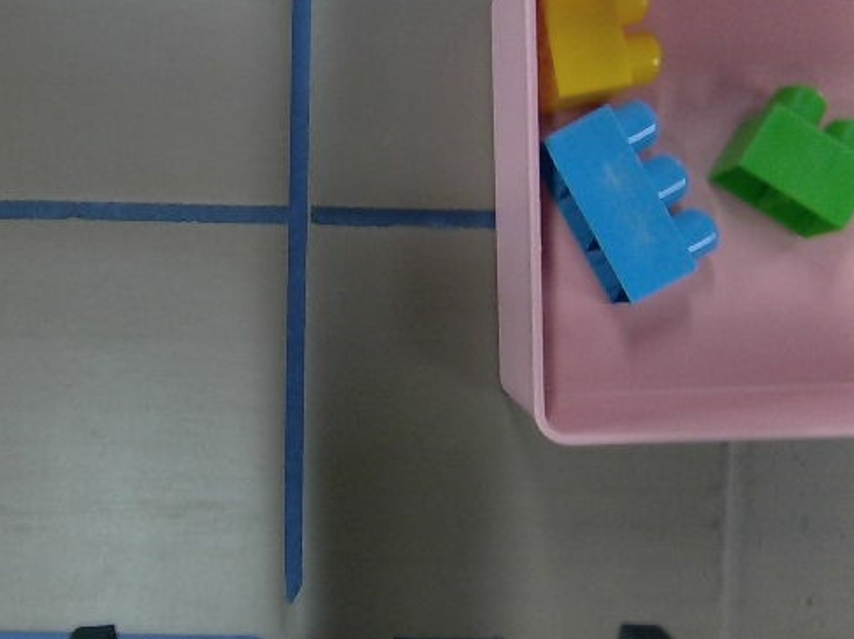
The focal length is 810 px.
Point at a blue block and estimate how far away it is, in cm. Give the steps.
Pixel: (615, 197)
Opposite edges: (583, 116), (672, 282)
Apparent size = sqrt((672 - 583)^2 + (282 - 116)^2) = 188 px
True size: about 9.4 cm
Depth = focal length * true size / apparent size = 810 * 9.4 / 188 = 40.5 cm
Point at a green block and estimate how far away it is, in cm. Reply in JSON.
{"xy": [800, 171], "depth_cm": 40.6}
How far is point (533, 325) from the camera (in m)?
0.35
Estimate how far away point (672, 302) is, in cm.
44.3
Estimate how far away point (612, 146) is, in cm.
40.5
